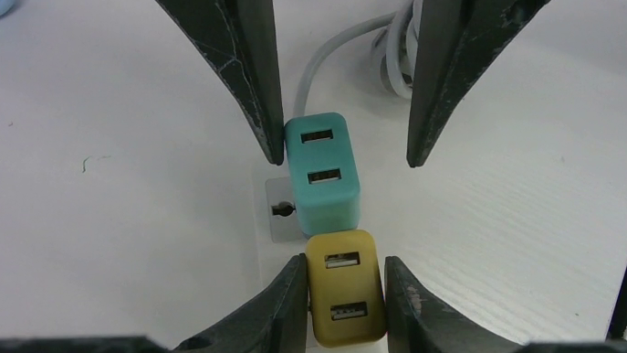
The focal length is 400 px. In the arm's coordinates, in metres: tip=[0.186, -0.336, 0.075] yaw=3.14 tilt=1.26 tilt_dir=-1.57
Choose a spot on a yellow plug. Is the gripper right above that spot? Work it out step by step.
Yellow plug: at (340, 252)
Spot straight below the gripper: (352, 296)
Gap right in the picture ≈ -0.002 m
Gap up in the picture ≈ 0.001 m
Picture right, in the arm's axes = (cos(yaw), sin(yaw)) = (cos(3.14), sin(3.14)) = (-1.000, 0.002)
Picture up, in the arm's axes = (-sin(yaw), cos(yaw)) = (-0.002, -1.000)
Move = gap right * picture right + gap up * picture up = -0.002 * (-1.000, 0.002) + 0.001 * (-0.002, -1.000) = (0.002, -0.001) m
Goal = tip + move = (0.186, -0.336) + (0.002, -0.001) = (0.188, -0.337) m
Distance to move = sqrt(0.002^2 + (-0.001)^2) = 0.002 m
Lined up (within 0.02 m)? 0.002 < 0.02, so yes
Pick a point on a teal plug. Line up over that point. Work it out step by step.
Teal plug: at (319, 150)
Spot straight below the gripper: (352, 296)
Gap right in the picture ≈ -0.010 m
Gap up in the picture ≈ 0.042 m
Picture right, in the arm's axes = (cos(yaw), sin(yaw)) = (cos(3.14), sin(3.14)) = (-1.000, 0.002)
Picture up, in the arm's axes = (-sin(yaw), cos(yaw)) = (-0.002, -1.000)
Move = gap right * picture right + gap up * picture up = -0.010 * (-1.000, 0.002) + 0.042 * (-0.002, -1.000) = (0.010, -0.042) m
Goal = tip + move = (0.186, -0.336) + (0.010, -0.042) = (0.196, -0.378) m
Distance to move = sqrt(0.010^2 + (-0.042)^2) = 0.043 m
Lined up to begin with (within 0.02 m)? 0.043 >= 0.02, so no
